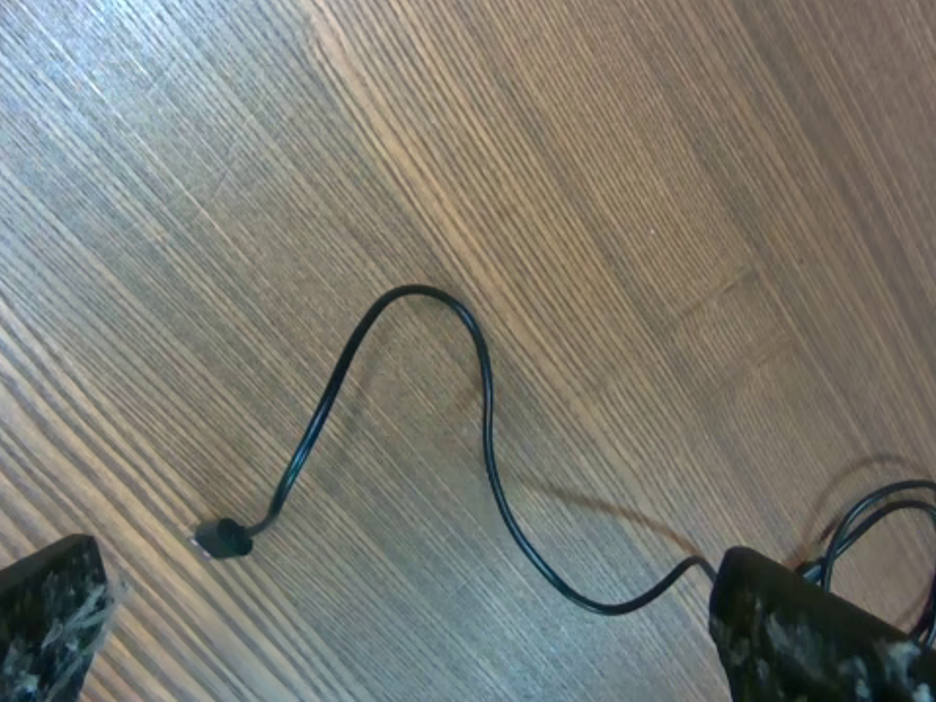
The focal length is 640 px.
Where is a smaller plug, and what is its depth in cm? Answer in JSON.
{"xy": [223, 538], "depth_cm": 22.4}
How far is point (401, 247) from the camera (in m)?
0.221
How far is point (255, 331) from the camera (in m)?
0.215
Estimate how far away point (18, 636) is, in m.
0.075
